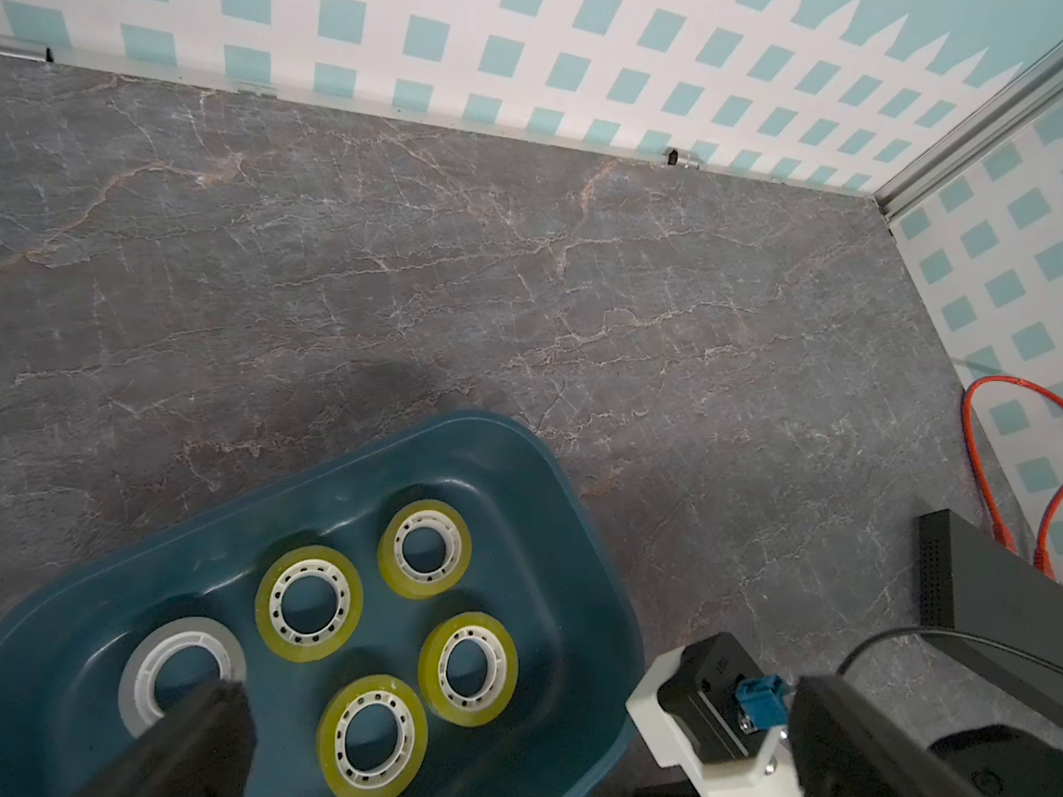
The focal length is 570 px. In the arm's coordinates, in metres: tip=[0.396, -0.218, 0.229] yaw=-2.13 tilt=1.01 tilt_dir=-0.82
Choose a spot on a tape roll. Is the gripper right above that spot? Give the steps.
Tape roll: pixel (433, 515)
Where the gripper would land: (349, 714)
Error right in the image ~ 0.034 m
Error up in the image ~ 0.089 m
Image right, in the arm's axes = (cos(yaw), sin(yaw)) = (cos(-2.13), sin(-2.13)) = (-0.531, -0.848)
Image up, in the arm's axes = (-sin(yaw), cos(yaw)) = (0.848, -0.531)
Move = error right * image right + error up * image up = 0.034 * (-0.531, -0.848) + 0.089 * (0.848, -0.531) = (0.057, -0.076) m
Goal = tip + move = (0.396, -0.218) + (0.057, -0.076) = (0.453, -0.294) m
Length of the move = sqrt(0.057**2 + (-0.076)**2) = 0.095 m
Lined up (within 0.02 m)? 0.095 >= 0.02, so no
